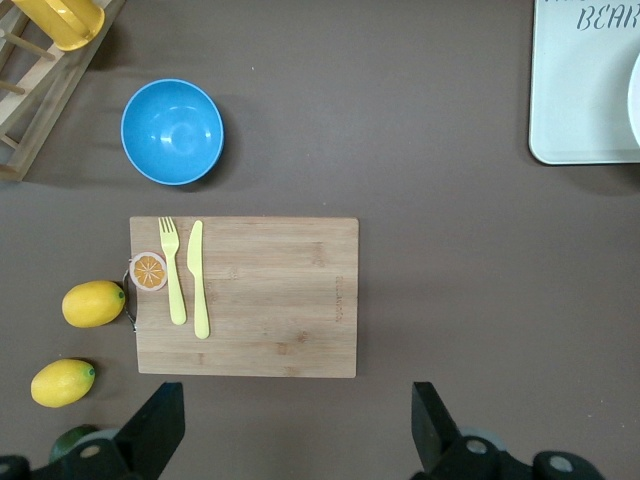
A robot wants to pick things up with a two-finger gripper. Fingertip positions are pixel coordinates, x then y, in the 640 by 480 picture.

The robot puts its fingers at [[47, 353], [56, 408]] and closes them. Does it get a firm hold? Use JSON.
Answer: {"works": true}

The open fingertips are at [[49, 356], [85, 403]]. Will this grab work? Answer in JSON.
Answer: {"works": true}

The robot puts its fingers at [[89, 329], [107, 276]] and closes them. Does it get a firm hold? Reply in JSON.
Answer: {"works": true}

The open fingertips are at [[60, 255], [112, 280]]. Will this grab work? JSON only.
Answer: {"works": false, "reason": "slips"}

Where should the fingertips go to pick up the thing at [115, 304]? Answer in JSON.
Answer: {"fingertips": [[85, 275], [111, 328]]}

